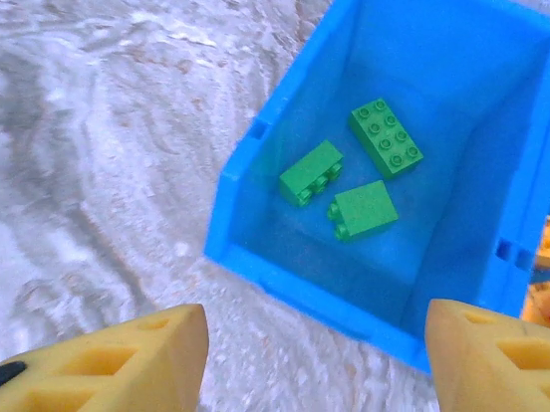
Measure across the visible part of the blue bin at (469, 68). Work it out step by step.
Real size ≈ 16.0 cm
Opposite edges: (268, 101), (543, 218)
Size in the image = √((543 − 268)² + (218 − 101)²) = 299 px
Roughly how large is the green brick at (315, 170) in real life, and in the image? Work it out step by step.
Real size ≈ 5.3 cm
Opposite edges: (285, 196), (338, 151)
Size in the image = √((338 − 285)² + (196 − 151)²) = 70 px
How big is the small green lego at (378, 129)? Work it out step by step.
Real size ≈ 6.3 cm
Opposite edges: (362, 105), (405, 169)
Size in the image = √((405 − 362)² + (169 − 105)²) = 77 px
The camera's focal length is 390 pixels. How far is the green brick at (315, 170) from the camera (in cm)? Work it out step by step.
Depth = focal length × real size / size in the image = 390 × 5.3 / 70 = 29.5 cm
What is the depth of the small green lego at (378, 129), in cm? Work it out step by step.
Depth = focal length × real size / size in the image = 390 × 6.3 / 77 = 31.9 cm
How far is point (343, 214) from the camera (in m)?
0.28
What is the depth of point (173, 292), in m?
0.28
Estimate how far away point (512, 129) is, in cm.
24.8
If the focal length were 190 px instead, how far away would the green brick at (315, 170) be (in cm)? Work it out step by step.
Depth = focal length × real size / size in the image = 190 × 5.3 / 70 = 14.4 cm
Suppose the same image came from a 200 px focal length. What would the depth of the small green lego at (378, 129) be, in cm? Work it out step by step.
Depth = focal length × real size / size in the image = 200 × 6.3 / 77 = 16.4 cm
